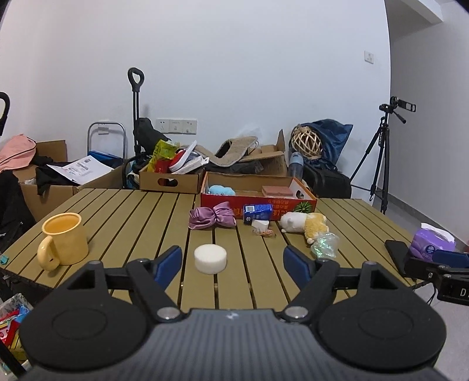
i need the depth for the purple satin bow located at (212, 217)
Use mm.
Roughly 526mm
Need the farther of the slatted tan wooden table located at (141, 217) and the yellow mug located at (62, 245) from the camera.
The slatted tan wooden table
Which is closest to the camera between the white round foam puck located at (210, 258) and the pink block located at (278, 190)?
The white round foam puck
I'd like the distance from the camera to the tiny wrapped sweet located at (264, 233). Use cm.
Roughly 53.2cm
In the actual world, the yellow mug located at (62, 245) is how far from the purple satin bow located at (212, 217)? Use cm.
Roughly 34.8cm
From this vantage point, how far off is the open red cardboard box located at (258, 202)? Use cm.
Roughly 58.4cm
